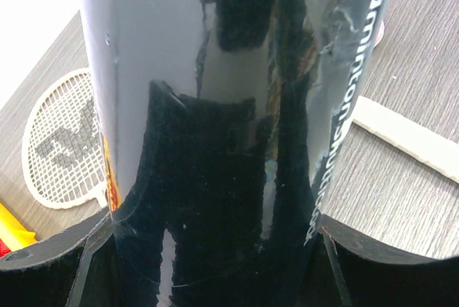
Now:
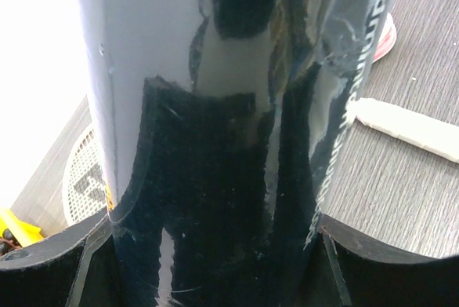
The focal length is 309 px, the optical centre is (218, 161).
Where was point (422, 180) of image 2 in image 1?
[391, 176]
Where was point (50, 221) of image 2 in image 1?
[7, 183]
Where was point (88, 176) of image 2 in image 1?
[52, 139]
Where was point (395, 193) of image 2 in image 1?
[365, 186]
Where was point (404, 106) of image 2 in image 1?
[383, 103]
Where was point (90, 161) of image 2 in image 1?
[54, 123]
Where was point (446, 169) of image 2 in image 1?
[413, 168]
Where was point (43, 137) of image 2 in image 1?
out of view
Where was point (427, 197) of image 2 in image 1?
[393, 192]
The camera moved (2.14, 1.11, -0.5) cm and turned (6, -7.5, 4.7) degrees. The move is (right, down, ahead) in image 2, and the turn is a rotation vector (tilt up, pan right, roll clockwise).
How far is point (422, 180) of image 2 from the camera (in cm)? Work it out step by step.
Match in image 1: (391, 176)
Lens distortion: small
Corrected for the turn = (391, 176) rotated by (-6, 7.5, -4.7) degrees = (453, 194)
Disparity in x = 453 - 422 = 31 px
Pixels from centre = 453 - 218 = 235 px
Depth = (focal length * move right - pixels from centre * move ahead) / disparity = (309 * 2.14 - 235 * (-0.5)) / 31 = (661.26 - (-117.5)) / 31 = 778.76 / 31 = 25.1 cm
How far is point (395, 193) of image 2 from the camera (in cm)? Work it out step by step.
Match in image 1: (365, 186)
Lens distortion: small
Corrected for the turn = (365, 186) rotated by (-6, 7.5, -4.7) degrees = (424, 207)
Disparity in x = 424 - 395 = 29 px
Pixels from centre = 424 - 218 = 206 px
Depth = (focal length * move right - pixels from centre * move ahead) / disparity = (309 * 2.14 - 206 * (-0.5)) / 29 = (661.26 - (-103)) / 29 = 764.26 / 29 = 26.4 cm
